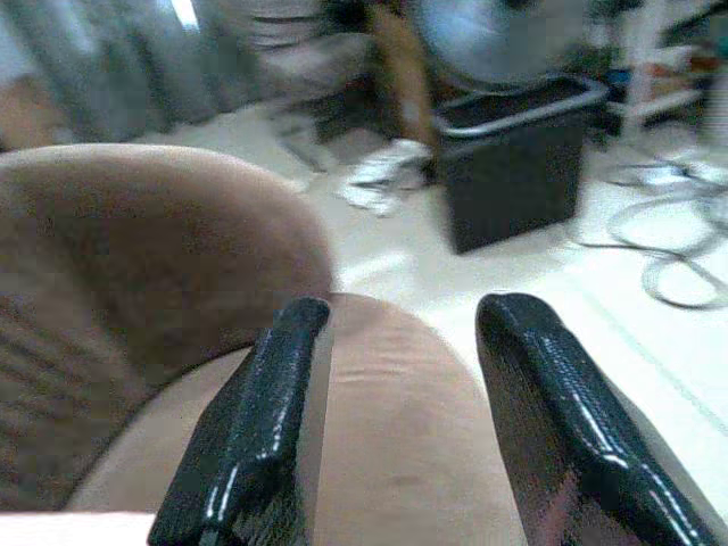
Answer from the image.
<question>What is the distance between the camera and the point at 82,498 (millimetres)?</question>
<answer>524</answer>
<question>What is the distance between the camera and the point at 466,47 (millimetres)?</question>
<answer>1013</answer>
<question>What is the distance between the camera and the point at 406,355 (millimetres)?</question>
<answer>604</answer>
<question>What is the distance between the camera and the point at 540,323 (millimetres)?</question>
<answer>78</answer>
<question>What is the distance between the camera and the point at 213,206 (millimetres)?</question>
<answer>575</answer>
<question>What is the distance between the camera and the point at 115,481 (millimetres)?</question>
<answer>530</answer>
